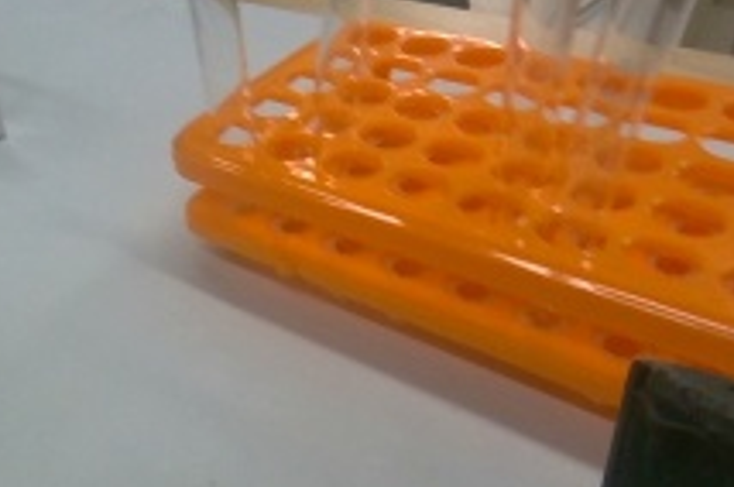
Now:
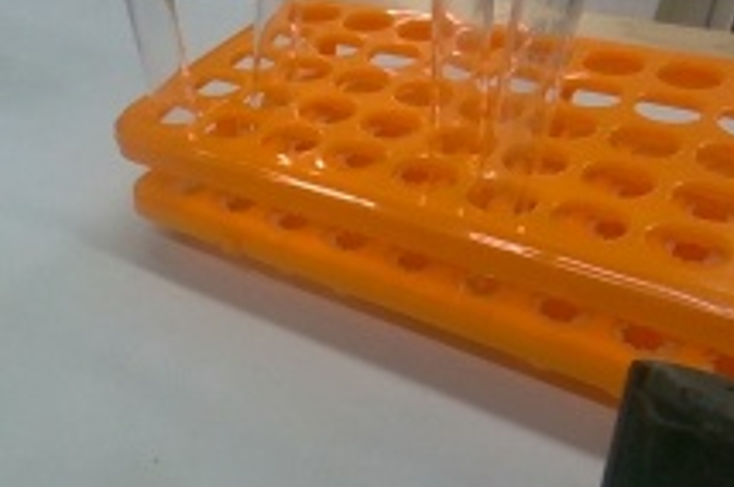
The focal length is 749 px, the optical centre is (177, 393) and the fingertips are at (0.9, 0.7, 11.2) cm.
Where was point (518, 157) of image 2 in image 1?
[585, 191]
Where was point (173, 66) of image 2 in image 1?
[233, 85]
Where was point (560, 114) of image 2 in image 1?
[632, 150]
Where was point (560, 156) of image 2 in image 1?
[629, 191]
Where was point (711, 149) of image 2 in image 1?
out of view
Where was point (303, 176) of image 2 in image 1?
[361, 201]
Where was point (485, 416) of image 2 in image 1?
[540, 449]
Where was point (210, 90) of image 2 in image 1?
[266, 110]
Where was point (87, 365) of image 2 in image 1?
[139, 384]
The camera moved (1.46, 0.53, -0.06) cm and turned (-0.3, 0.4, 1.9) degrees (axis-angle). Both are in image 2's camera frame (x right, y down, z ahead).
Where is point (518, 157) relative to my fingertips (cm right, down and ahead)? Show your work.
Match in image 1: (585, 191)
Lens distortion: small
Without the rotation = (585, 191) rotated by (0.3, -0.4, -1.9) degrees = (572, 174)
Disparity in x = 572 - 518 = 54 px
Pixels from centre = 572 - 177 = 395 px
Depth = (focal length * move right - pixels from centre * move ahead) / disparity = (749 * 1.46 - 395 * (-0.06)) / 54 = (1093.54 - (-23.7)) / 54 = 1117.24 / 54 = 20.7 cm
Right of the camera ≈ 9.5 cm
Down from the camera ≈ -6.6 cm
From the fingertips = (right, down, depth) - fingertips = (9.5, -6.6, 20.7) - (0.9, 0.7, 11.2) = (8.6, -7.3, 9.5) cm
Between the fingers? no
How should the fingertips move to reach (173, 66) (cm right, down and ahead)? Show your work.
Match in image 1: (233, 85)
Lens distortion: small
Without the rotation = (233, 85) rotated by (0.3, -0.4, -1.9) degrees = (218, 79)
Disparity in x = 218 - 173 = 45 px
Pixels from centre = 218 - 177 = 41 px
Depth = (focal length * move right - pixels from centre * move ahead) / disparity = (749 * 1.46 - 41 * (-0.06)) / 45 = (1093.54 - (-2.46)) / 45 = 1096 / 45 = 24.4 cm
Right of the camera = (x - centre x) * depth / focal length = (173 - 177) * 24.4 / 749 = -0.1 cm
Down from the camera = (y - centre y) * depth / focal length = (66 - 393) * 24.4 / 749 = -10.7 cm
From the fingertips = (right, down, depth) - fingertips = (-0.1, -10.7, 24.4) - (0.9, 0.7, 11.2) = (-1.0, -11.4, 13.2) cm
Between the fingers? no
